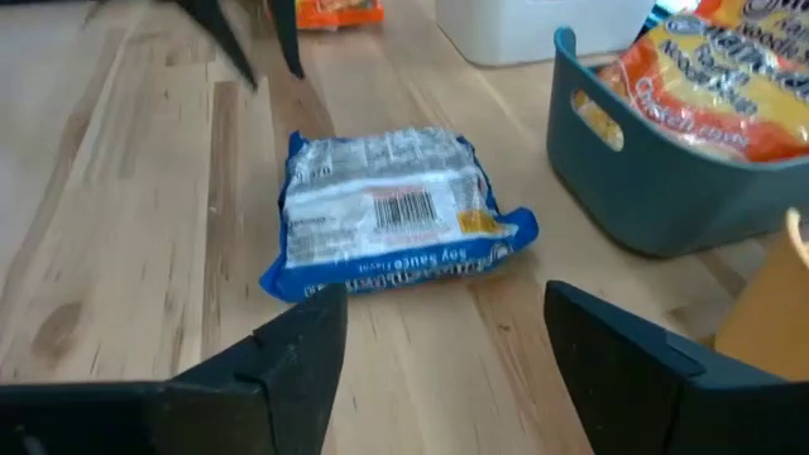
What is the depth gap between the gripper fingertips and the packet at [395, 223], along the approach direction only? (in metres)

Roughly 0.099m

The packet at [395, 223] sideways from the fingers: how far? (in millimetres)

Left 20mm

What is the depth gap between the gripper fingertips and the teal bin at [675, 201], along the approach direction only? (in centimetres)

Roughly 8.5cm

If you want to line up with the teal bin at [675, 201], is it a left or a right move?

Right

